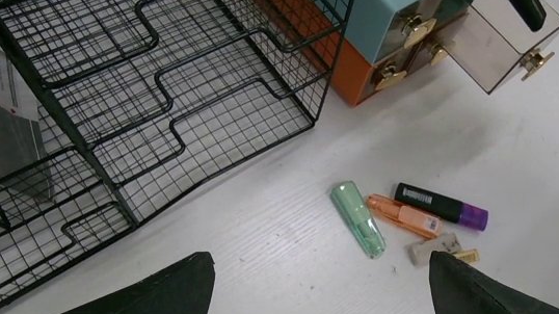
In a 1x2 grid whose cells are indexed by decreasing x, which cell contains the purple highlighter near <448, 209>, column 0 or column 1? Answer: column 0
With pixel columns counted from the left edge, is the centre column minus the purple highlighter near <448, 209>'s column positive or negative? Answer: negative
